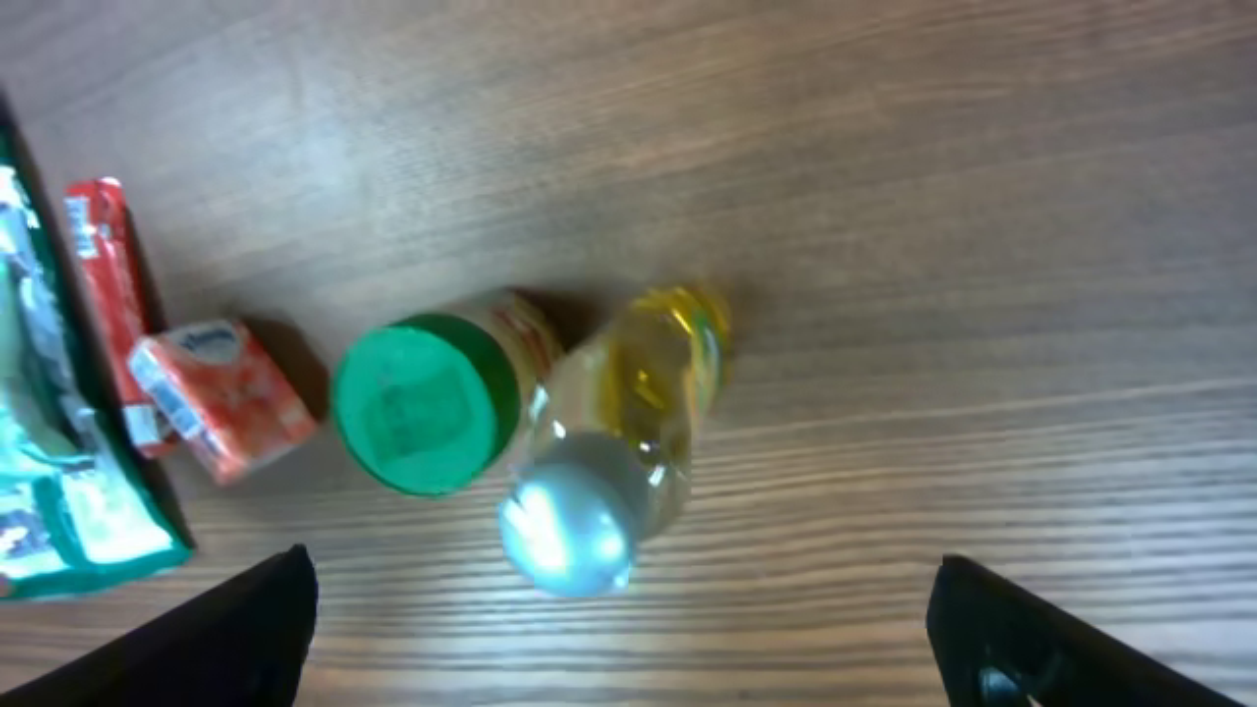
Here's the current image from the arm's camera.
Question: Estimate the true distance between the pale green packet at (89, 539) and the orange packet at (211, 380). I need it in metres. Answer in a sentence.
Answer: The vector from the pale green packet at (89, 539) to the orange packet at (211, 380) has a length of 0.189 metres.

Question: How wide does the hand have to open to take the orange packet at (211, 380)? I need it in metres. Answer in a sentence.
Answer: To grasp the orange packet at (211, 380), the gripper must open about 0.074 metres.

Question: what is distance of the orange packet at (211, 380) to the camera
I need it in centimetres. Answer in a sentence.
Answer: The orange packet at (211, 380) has a depth from the camera of 30.1 centimetres.

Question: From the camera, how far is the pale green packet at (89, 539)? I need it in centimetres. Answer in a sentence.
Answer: Measured from the camera, the pale green packet at (89, 539) is 38.9 centimetres away.

